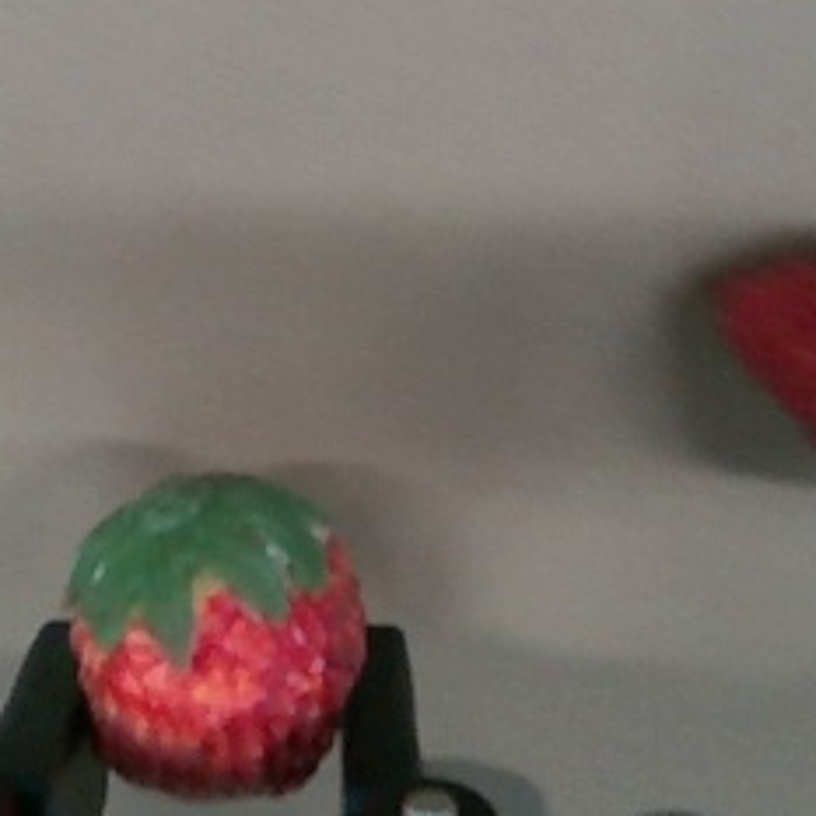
So how far away from us is the strawberry seen at (211, 593) in this picture?
13.1cm.
Width across the strawberry seen at (211, 593), please.
2.9cm.
